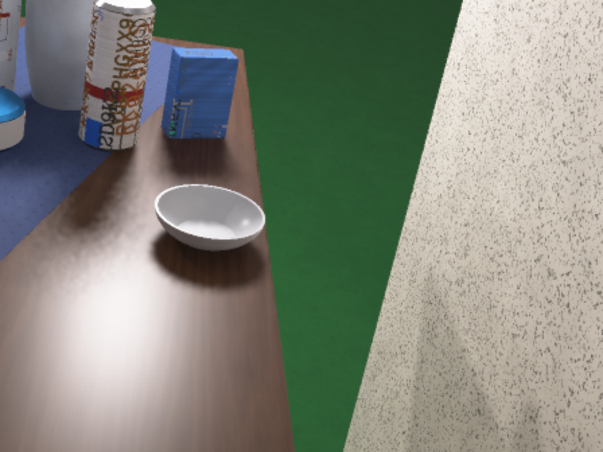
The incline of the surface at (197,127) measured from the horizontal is 90 deg.
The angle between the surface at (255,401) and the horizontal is 0 deg.
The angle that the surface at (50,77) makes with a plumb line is 10 deg.
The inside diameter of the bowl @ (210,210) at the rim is 8 cm.
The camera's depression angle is 28 deg.
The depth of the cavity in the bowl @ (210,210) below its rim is 2 cm.
